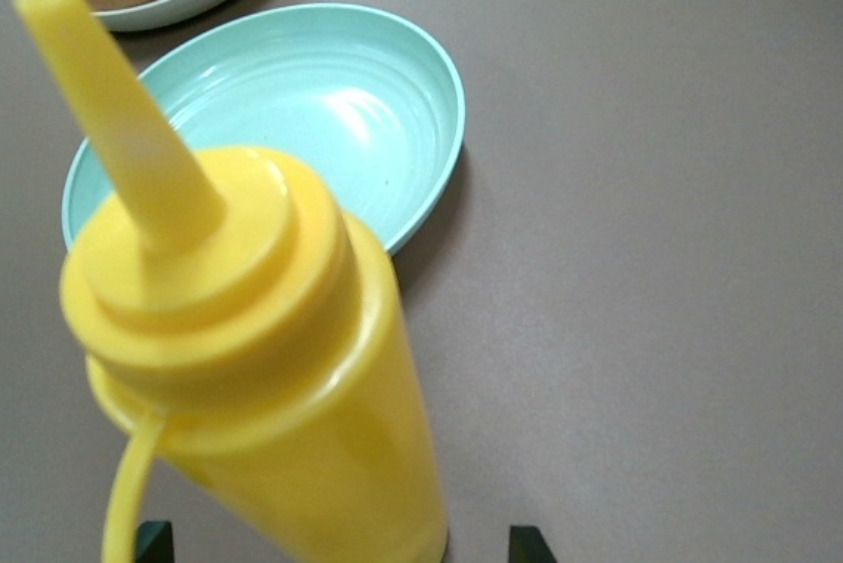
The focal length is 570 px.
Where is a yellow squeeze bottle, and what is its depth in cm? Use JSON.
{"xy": [231, 305], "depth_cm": 7.5}
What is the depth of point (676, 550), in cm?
17.8
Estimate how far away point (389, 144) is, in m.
0.278
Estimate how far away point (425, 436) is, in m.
0.136
